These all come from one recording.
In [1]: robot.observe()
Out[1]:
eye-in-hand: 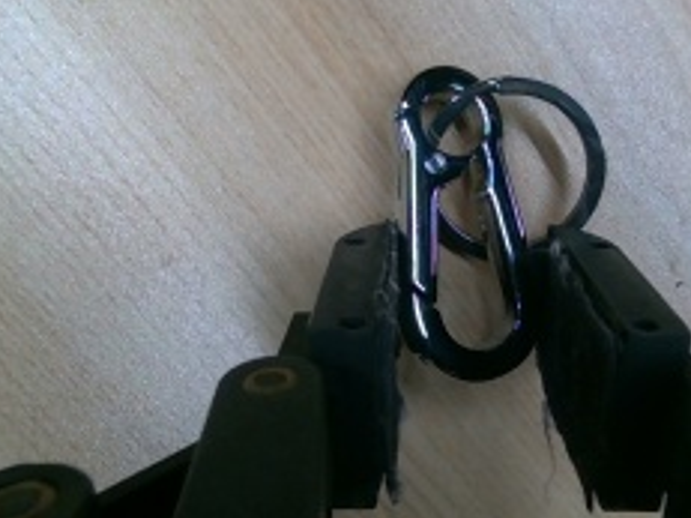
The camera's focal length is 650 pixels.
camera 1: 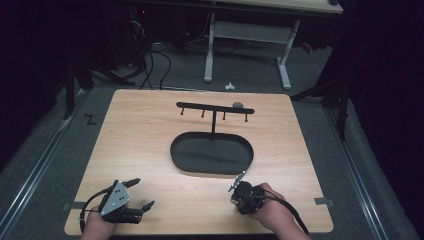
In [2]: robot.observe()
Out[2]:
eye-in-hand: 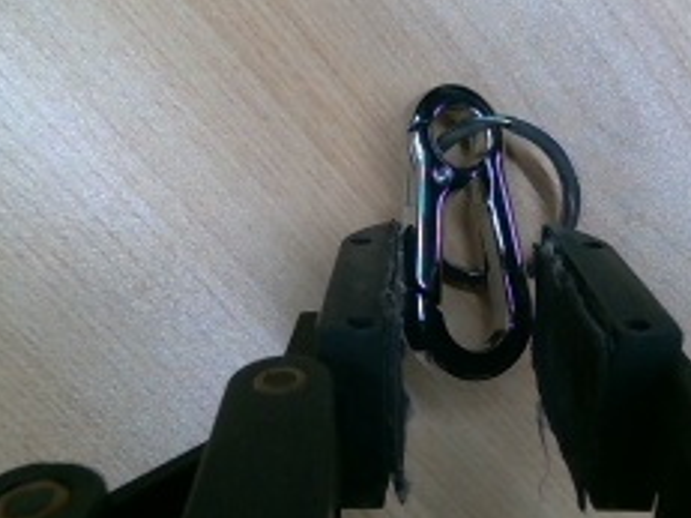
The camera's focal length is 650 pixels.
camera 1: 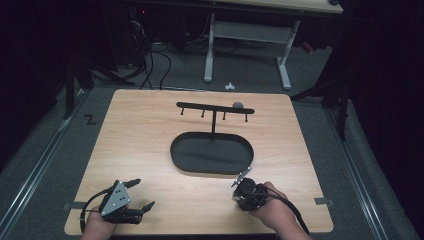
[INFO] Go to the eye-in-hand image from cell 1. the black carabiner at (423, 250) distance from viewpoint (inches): 3.5
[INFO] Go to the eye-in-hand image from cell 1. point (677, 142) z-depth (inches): 4.2
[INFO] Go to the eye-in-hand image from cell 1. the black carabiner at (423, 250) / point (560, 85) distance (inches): 1.6
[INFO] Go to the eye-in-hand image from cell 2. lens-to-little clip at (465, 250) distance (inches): 4.3
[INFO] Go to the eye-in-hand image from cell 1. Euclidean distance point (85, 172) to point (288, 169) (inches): 1.3
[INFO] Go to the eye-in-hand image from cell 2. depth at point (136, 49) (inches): 4.5
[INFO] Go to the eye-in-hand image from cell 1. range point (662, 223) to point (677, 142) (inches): 0.6
